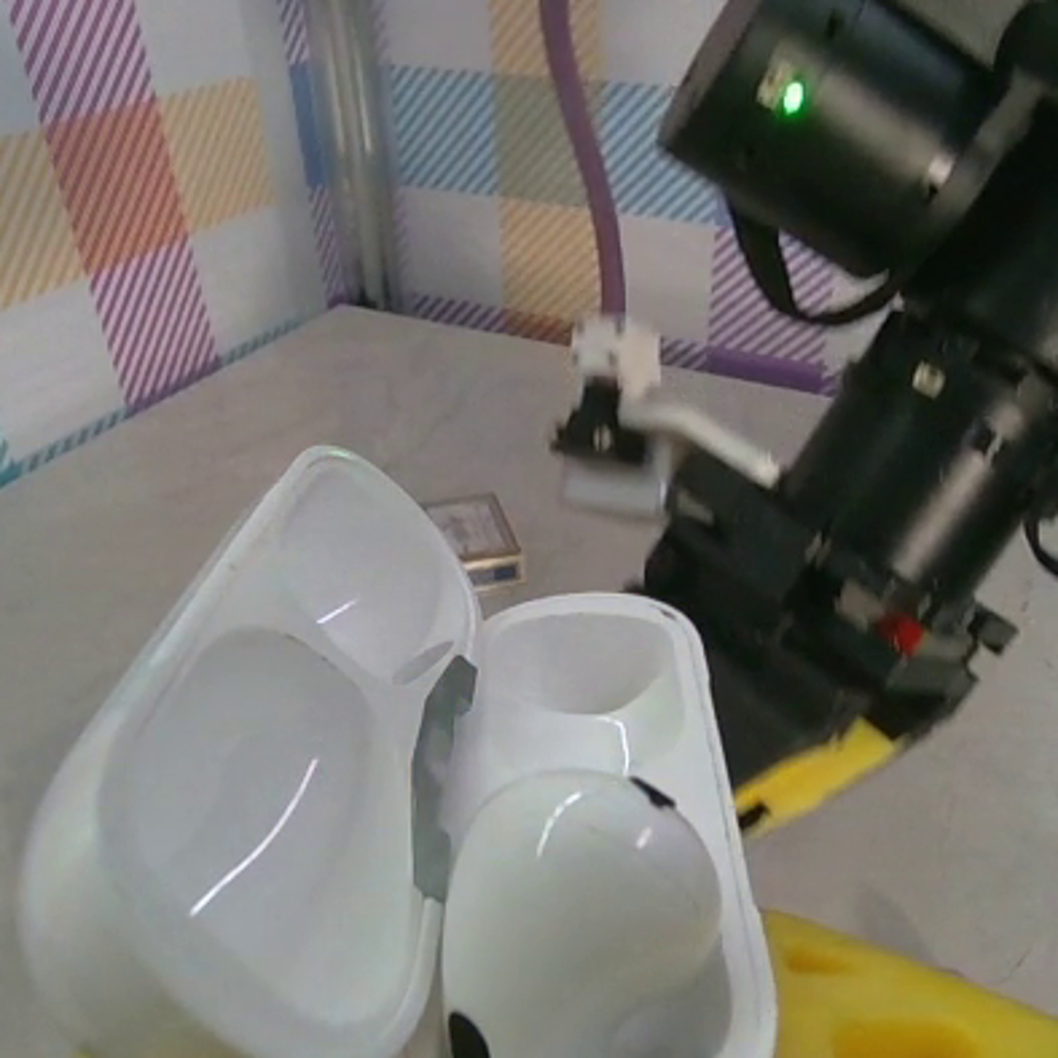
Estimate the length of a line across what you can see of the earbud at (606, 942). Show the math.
Real size ≈ 1.5 cm
Endpoints: (444, 942), (718, 942)
Size in the image = 718 - 444 = 274 px
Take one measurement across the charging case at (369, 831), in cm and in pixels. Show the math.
Real size ≈ 3.9 cm
Endpoints: (105, 704), (775, 1027)
Size in the image = √((775 - 105)² + (1027 - 704)²) = 744 px
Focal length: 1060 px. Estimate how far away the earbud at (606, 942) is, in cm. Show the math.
Depth = focal length × real size / size in the image = 1060 × 1.5 / 274 = 5.8 cm
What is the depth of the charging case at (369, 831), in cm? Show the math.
Depth = focal length × real size / size in the image = 1060 × 3.9 / 744 = 5.6 cm
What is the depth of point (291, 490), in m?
0.080
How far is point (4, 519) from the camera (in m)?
0.563
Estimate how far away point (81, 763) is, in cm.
5.0
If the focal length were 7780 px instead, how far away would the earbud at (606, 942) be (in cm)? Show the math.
Depth = focal length × real size / size in the image = 7780 × 1.5 / 274 = 42.6 cm
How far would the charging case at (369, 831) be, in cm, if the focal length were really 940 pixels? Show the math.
Depth = focal length × real size / size in the image = 940 × 3.9 / 744 = 4.9 cm
